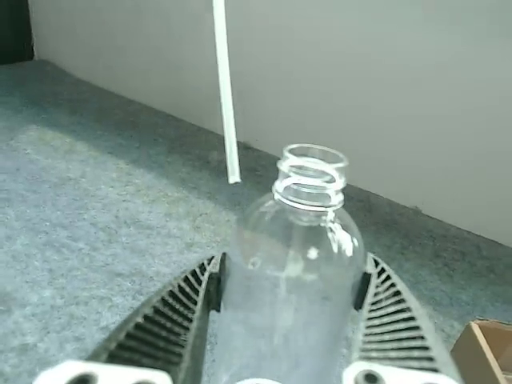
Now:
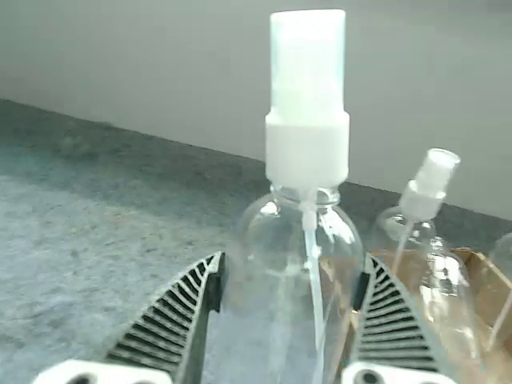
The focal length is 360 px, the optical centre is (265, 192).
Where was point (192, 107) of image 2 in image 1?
[330, 137]
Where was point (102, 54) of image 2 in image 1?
[257, 80]
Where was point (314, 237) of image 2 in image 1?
moved
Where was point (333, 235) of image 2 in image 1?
moved
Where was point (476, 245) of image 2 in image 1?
out of view
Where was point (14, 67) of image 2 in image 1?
[180, 85]
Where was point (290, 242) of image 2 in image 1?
moved
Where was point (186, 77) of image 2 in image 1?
[331, 108]
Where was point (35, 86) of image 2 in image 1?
[194, 104]
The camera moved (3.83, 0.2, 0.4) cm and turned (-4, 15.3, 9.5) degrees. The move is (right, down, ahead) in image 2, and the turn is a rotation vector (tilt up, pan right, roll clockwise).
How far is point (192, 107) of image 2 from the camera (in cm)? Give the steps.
Same point in image 1: (330, 137)
Lens distortion: small
Without the rotation = (330, 137) rotated by (4, -15.3, -9.5) degrees = (222, 109)
Parallax in x = 222 - 192 = 30 px
Pixels from centre = 222 - 265 = -43 px
Depth = (focal length * move right - pixels from centre * move ahead) / parallax = (360 * 3.83 - (-43) * 0.4) / 30 = (1378.8 - (-17.2)) / 30 = 1396 / 30 = 46.5 cm
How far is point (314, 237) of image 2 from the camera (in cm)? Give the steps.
Same point in image 1: it moved, so can't triangulate
Depth by eye ~ 10.4 cm
